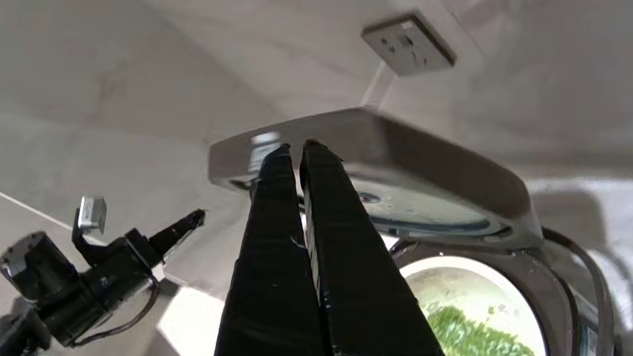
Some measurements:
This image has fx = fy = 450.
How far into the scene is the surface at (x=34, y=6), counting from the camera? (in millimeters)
roughly 700 mm

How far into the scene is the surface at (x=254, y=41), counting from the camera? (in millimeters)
roughly 764 mm

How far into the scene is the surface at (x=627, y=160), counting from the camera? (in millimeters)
roughly 569 mm

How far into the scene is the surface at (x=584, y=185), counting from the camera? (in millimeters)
roughly 611 mm

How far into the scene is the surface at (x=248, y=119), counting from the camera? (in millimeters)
roughly 957 mm

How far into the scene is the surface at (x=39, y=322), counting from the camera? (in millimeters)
roughly 460 mm

